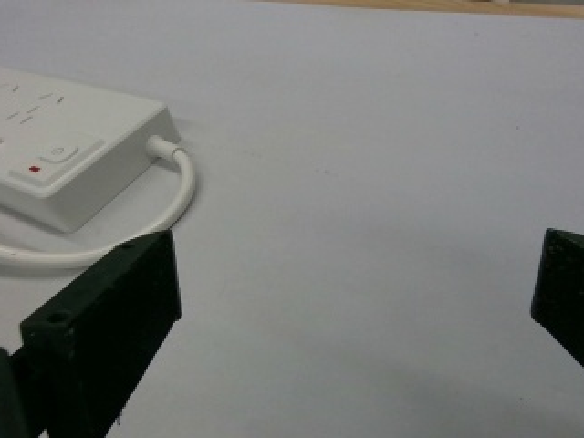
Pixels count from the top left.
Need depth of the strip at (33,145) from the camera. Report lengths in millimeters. 216 mm
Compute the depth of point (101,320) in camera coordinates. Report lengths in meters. 0.068 m
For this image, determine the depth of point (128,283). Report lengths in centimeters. 7.7 cm
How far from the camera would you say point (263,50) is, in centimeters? 32.7 cm
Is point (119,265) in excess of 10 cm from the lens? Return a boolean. False
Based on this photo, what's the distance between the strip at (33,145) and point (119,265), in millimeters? 177 mm
